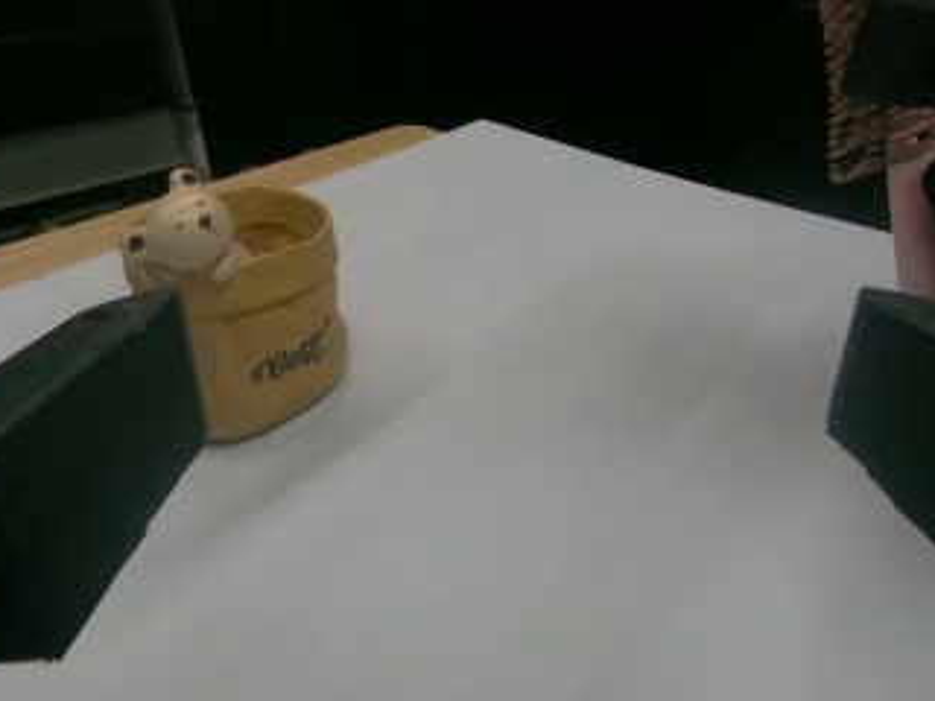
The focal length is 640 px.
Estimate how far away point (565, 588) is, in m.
0.210
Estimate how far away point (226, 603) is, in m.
0.200
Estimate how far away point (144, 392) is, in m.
0.073
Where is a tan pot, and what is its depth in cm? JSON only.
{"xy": [267, 328], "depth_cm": 23.5}
